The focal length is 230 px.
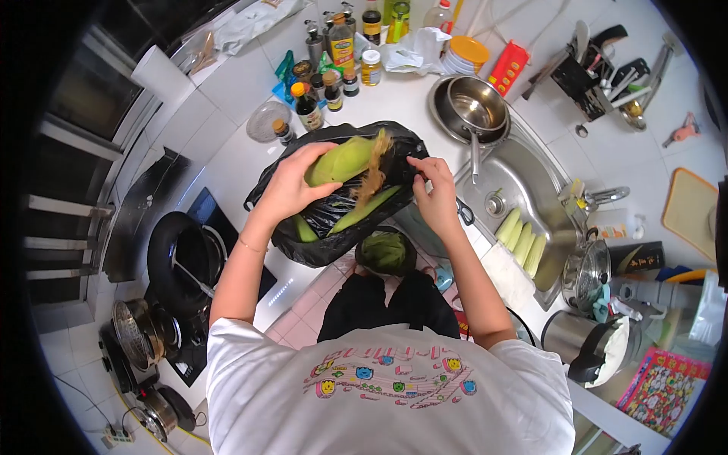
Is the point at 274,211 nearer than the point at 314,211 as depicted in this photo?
Yes

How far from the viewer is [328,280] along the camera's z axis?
4.399 ft

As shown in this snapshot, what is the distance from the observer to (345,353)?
27.4 centimetres

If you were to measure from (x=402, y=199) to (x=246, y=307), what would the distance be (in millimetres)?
362

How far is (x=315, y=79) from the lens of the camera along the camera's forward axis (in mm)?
515

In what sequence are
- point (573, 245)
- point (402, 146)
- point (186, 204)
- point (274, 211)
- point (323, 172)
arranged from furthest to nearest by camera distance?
point (573, 245), point (186, 204), point (402, 146), point (323, 172), point (274, 211)

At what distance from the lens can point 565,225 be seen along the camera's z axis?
775 millimetres

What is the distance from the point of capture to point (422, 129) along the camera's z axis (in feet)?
2.118

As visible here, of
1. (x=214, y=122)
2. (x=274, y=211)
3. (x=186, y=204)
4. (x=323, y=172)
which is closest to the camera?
(x=274, y=211)

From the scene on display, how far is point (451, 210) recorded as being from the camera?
35.5cm

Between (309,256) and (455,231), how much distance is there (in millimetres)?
356

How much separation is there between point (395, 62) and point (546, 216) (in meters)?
0.830

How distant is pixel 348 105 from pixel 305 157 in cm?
47.2

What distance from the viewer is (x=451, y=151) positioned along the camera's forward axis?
2.067 feet

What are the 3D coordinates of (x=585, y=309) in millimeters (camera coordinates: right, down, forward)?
(753, 271, 553)

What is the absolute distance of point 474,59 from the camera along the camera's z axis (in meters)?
0.503

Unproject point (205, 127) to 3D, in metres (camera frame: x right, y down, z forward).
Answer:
(-0.514, -0.317, 0.491)

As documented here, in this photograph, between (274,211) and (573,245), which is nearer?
(274,211)

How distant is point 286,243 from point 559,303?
0.893 meters

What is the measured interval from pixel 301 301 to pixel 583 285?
1466mm

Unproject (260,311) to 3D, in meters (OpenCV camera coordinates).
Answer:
(-0.779, 0.513, 1.331)

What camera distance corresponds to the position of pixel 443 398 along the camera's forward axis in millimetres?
196

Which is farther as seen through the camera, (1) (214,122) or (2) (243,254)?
(1) (214,122)
